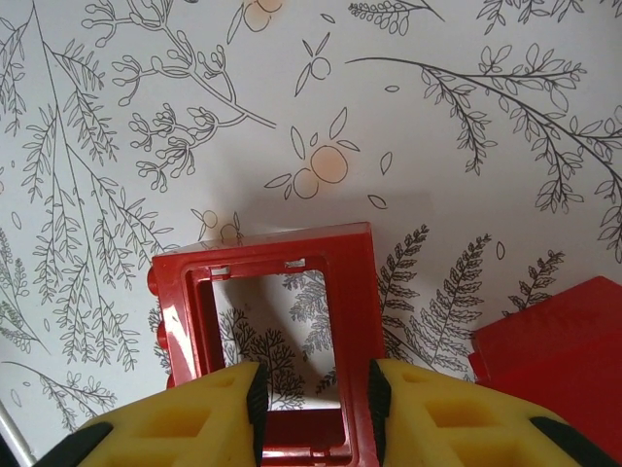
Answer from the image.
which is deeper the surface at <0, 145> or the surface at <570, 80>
the surface at <0, 145>
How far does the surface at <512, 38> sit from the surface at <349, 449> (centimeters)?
12.3 cm
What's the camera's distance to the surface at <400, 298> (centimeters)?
12.1 cm
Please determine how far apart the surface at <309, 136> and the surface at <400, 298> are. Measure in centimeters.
6.0 cm
